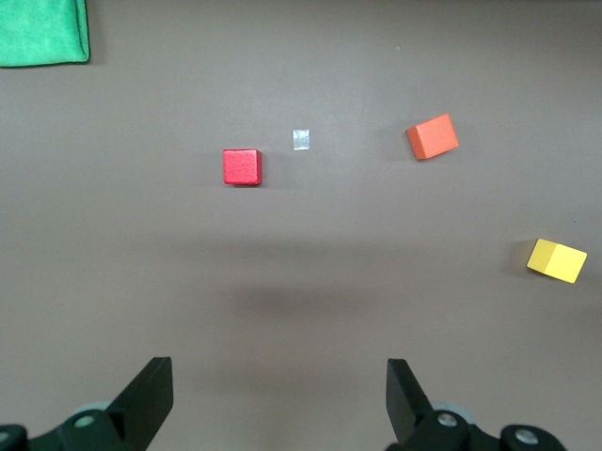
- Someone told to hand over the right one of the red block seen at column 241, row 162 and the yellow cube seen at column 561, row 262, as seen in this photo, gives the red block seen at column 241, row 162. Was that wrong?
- yes
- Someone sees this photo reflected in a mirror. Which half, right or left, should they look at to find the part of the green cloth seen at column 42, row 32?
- right
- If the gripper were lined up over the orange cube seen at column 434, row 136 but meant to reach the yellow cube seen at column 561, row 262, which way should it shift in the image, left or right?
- right
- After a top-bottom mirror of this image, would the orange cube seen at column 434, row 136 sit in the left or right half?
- right
